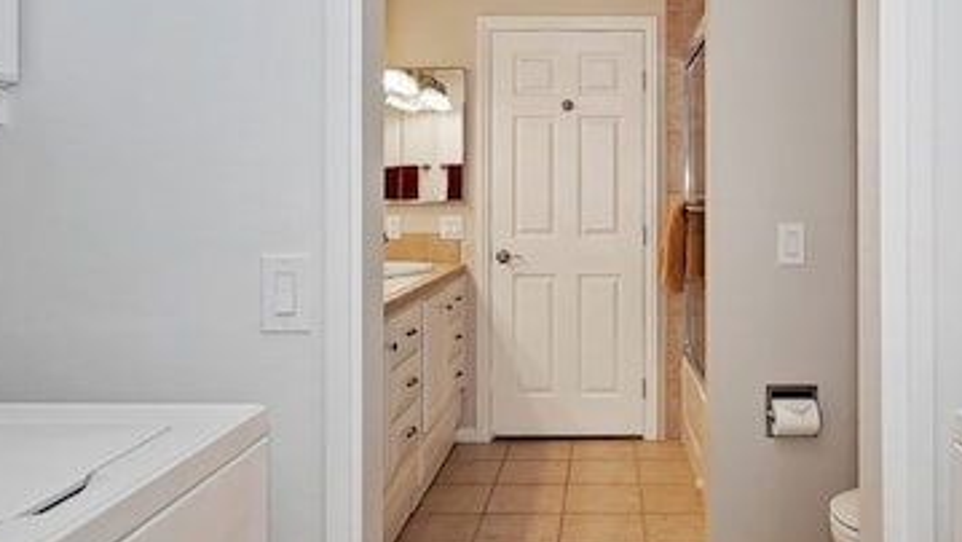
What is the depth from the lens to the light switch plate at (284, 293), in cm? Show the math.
Opposite edges: (286, 253), (287, 333)
True size across the view ≈ 12.9 cm
Apparent size = √((287 − 286)² + (333 − 253)²) = 80 px
Focal length ≈ 900 px
Depth = focal length × true size / apparent size = 900 × 12.9 / 80 = 145.1 cm
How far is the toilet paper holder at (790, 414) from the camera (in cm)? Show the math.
Opposite edges: (765, 410), (821, 410)
True size across the view ≈ 16.4 cm
Apparent size = 821 − 765 = 56 px
Depth = focal length × true size / apparent size = 900 × 16.4 / 56 = 263.6 cm
